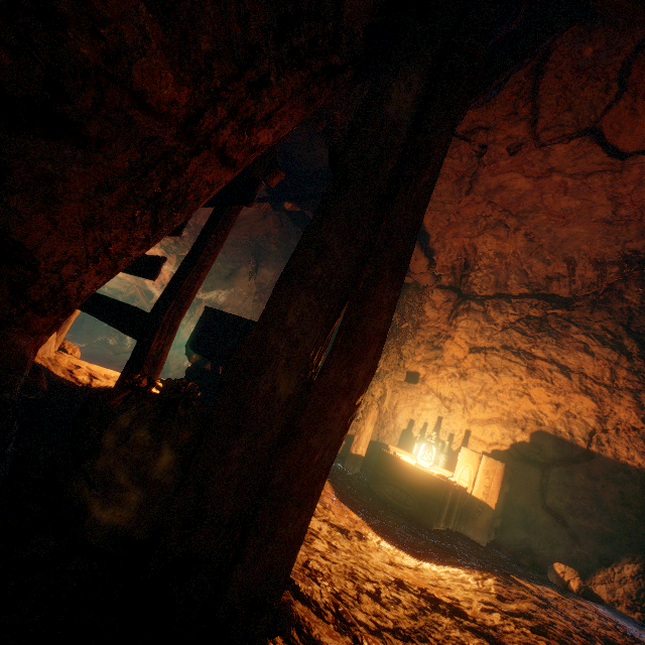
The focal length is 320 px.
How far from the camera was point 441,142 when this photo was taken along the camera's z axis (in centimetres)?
166

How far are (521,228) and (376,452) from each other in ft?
15.5

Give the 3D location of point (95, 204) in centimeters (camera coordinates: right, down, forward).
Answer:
(-87, -46, 124)

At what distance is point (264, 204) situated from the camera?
654 cm

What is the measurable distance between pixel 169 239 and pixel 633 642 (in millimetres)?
10573

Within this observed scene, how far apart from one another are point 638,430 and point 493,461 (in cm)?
189

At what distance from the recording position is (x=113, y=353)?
12125 millimetres

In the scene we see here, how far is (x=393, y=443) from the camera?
6160 millimetres

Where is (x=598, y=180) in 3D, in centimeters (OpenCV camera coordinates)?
(321, -165, 376)

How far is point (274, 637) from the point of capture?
1.24m

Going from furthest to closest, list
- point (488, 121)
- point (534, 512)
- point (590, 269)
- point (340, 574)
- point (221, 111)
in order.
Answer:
point (590, 269) → point (534, 512) → point (488, 121) → point (340, 574) → point (221, 111)

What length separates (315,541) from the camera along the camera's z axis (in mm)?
2395

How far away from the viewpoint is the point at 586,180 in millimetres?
3828

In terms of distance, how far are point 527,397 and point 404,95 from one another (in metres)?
5.09

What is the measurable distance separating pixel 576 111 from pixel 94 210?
429 cm

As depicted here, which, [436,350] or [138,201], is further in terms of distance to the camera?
[436,350]

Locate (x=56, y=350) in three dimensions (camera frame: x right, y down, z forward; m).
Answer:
(-3.56, 0.37, 4.32)

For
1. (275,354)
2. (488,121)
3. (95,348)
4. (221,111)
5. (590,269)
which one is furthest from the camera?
(95,348)

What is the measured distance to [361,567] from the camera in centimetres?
222

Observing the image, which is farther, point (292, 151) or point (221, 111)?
point (292, 151)

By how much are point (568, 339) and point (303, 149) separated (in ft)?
17.1

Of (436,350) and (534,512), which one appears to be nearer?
(534,512)

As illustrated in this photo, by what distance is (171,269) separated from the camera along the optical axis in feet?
34.3
